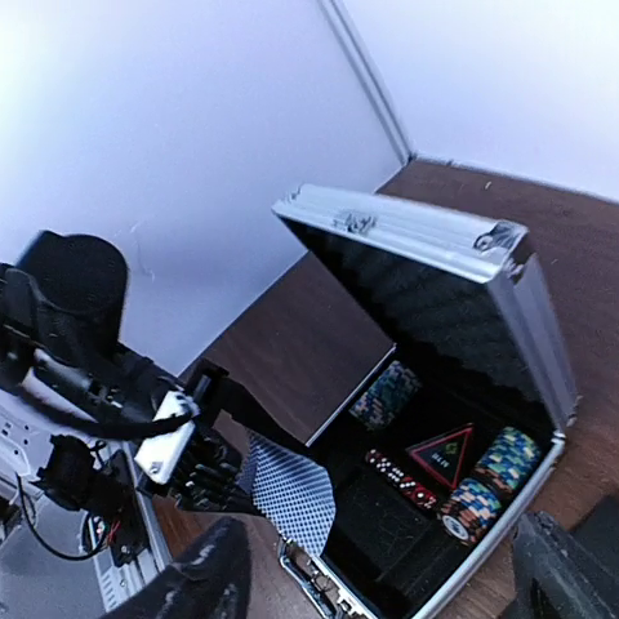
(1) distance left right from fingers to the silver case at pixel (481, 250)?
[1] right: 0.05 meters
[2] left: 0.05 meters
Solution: 1
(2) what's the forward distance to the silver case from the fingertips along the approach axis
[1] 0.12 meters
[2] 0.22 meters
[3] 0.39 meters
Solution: 1
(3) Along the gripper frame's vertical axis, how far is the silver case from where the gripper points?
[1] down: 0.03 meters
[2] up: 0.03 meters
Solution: 2
